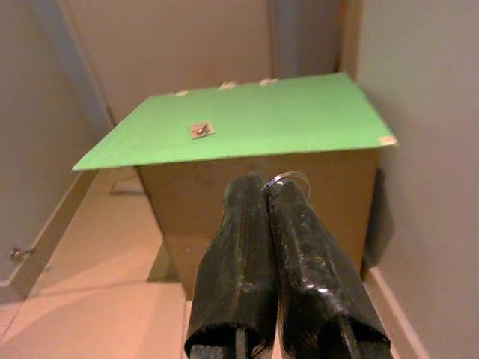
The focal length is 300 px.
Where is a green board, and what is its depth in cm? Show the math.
Position in the image: (315, 114)
Opposite edges: (114, 128), (373, 109)
Apparent size = sqrt((373 - 114)^2 + (128 - 109)^2) = 260 px
Real size ≈ 61.1 cm
Distance = focal length * real size / apparent size = 300 * 61.1 / 260 = 70.5 cm
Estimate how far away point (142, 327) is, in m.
0.842
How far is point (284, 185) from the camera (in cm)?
8.8
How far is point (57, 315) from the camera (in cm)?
91.1
